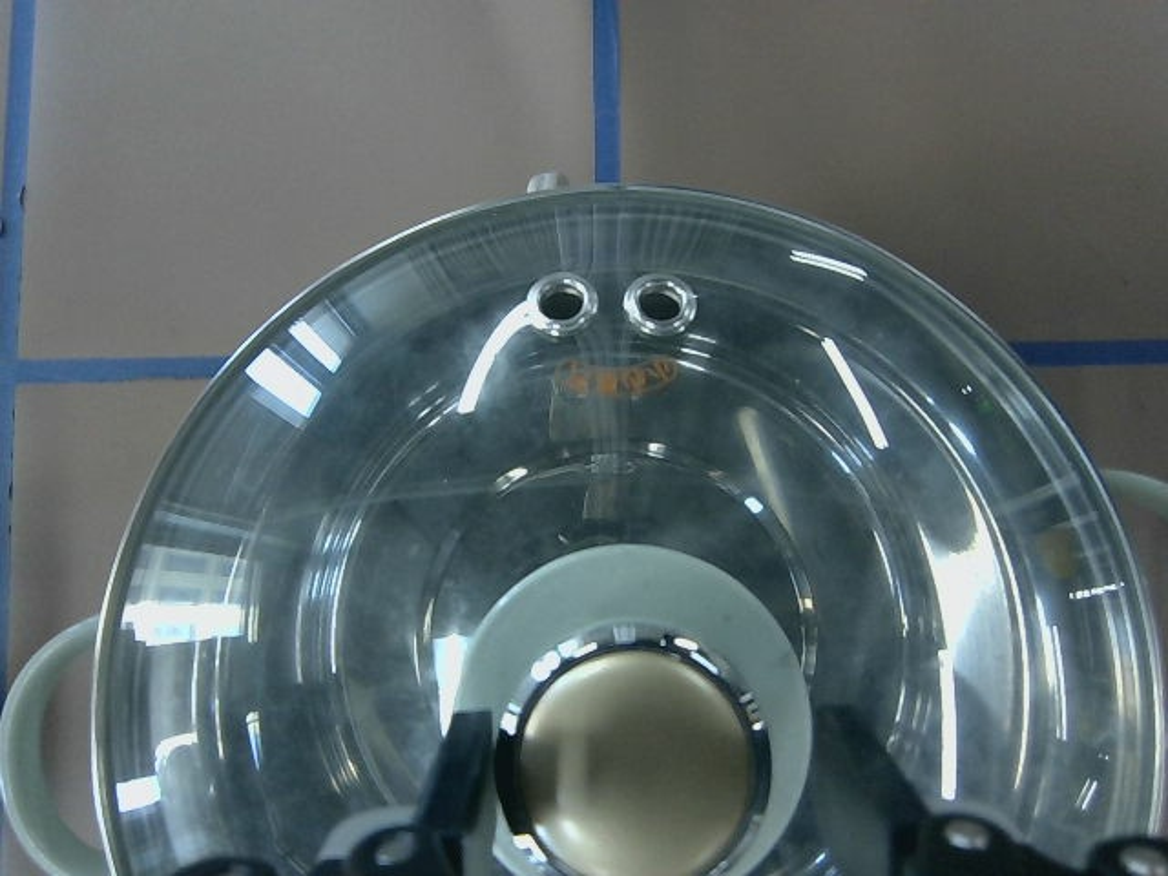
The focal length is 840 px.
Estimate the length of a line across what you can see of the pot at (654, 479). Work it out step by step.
Physical size ≈ 22.9 cm
Opposite edges: (129, 530), (1123, 533)
Size in pixels = √((1123 - 129)² + (533 - 530)²) = 994 px
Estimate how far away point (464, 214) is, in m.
0.20
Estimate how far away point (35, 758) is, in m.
0.21
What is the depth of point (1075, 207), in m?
0.34
